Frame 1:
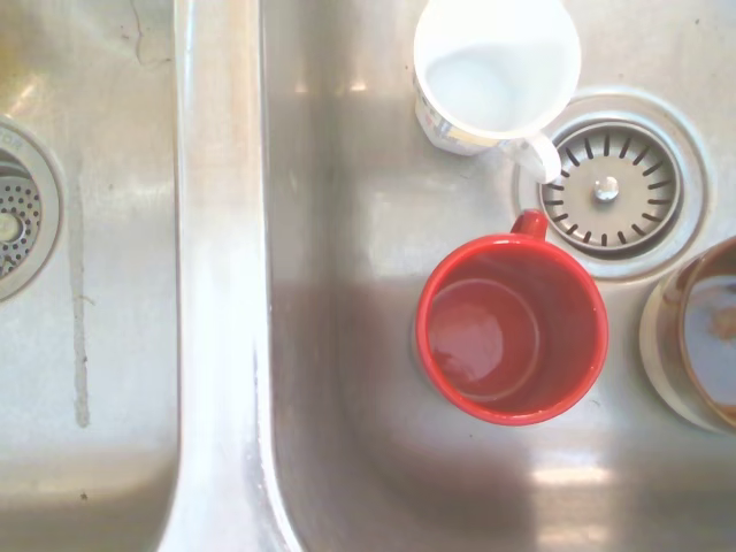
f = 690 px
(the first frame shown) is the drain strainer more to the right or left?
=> Right
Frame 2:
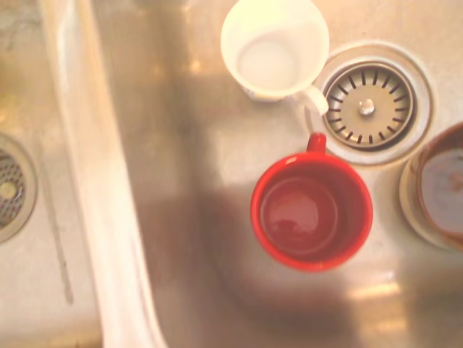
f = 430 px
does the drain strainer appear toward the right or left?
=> Left
